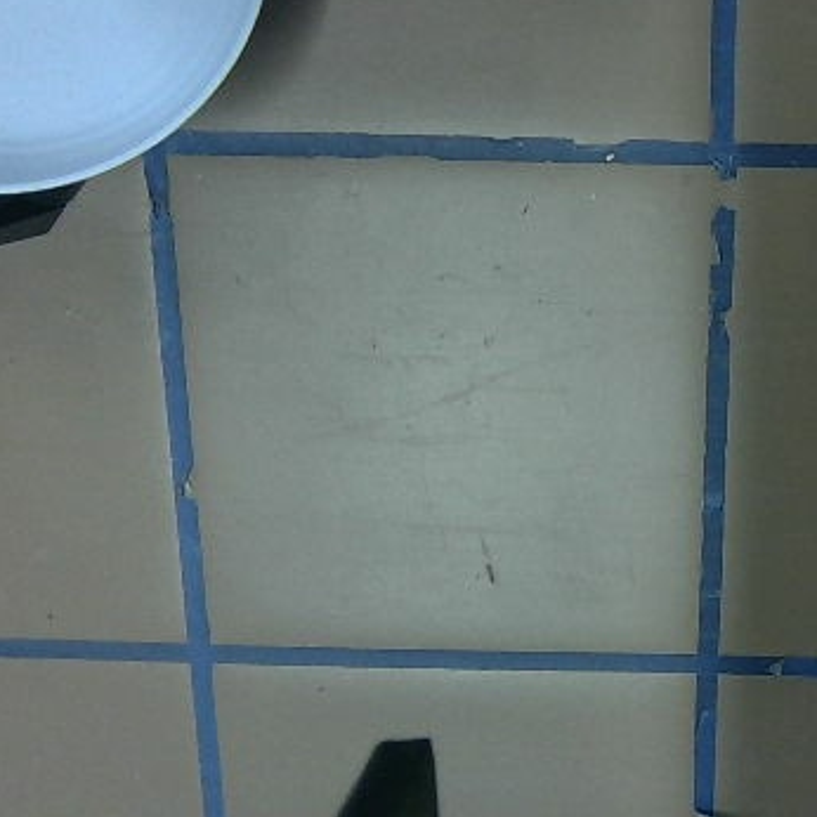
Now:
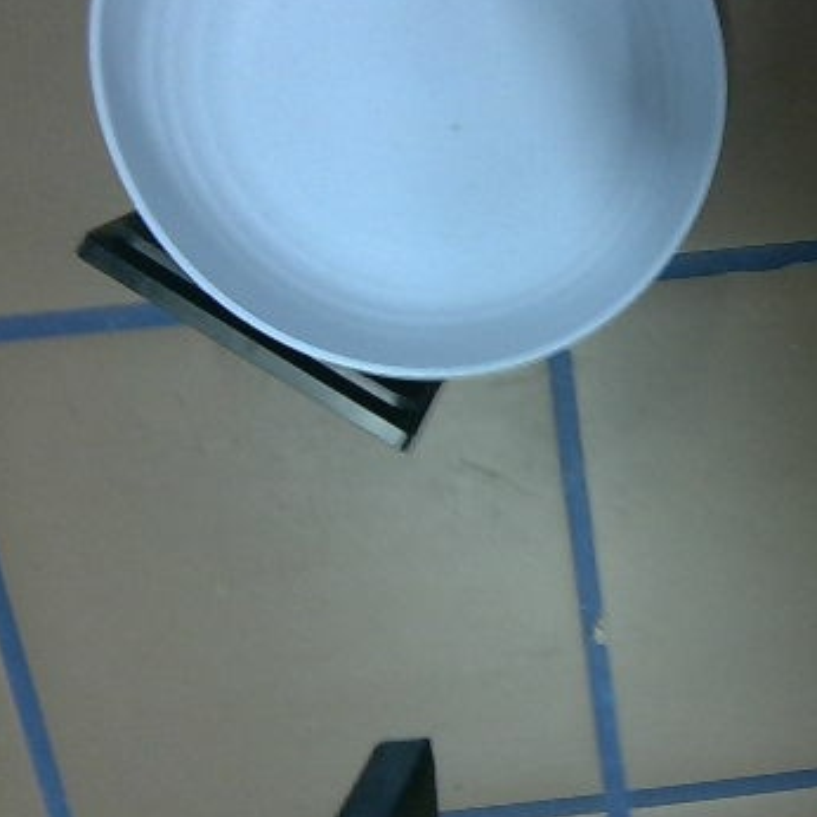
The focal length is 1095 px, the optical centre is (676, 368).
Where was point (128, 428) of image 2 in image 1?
out of view
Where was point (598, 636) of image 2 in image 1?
[187, 490]
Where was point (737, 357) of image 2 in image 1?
[329, 236]
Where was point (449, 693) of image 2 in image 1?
[44, 525]
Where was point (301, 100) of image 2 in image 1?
out of view
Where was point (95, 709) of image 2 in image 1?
out of view
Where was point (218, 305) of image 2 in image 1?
out of view
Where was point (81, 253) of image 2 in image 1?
out of view
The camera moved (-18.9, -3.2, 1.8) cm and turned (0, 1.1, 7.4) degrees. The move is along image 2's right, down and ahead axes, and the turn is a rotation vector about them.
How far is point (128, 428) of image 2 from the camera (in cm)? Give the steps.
Match in image 1: out of view, so can't triangulate
Estimated depth ~ 43.7 cm
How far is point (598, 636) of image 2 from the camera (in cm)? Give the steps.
Match in image 1: (187, 490)
Lens distortion: small
Corrected for the turn = (187, 490) rotated by (0, -1.1, -7.4) degrees = (182, 555)
Shift in x = 182 - 598 = -416 px
Pixels from centre = 182 - 676 = -494 px
Depth = (focal length * move right - pixels from centre * move ahead) / shift = (1095 * (-18.9) - (-494) * 1.8) / (-416) = (-20695.5 - (-889.2)) / (-416) = -19806.3 / (-416) = 47.6 cm
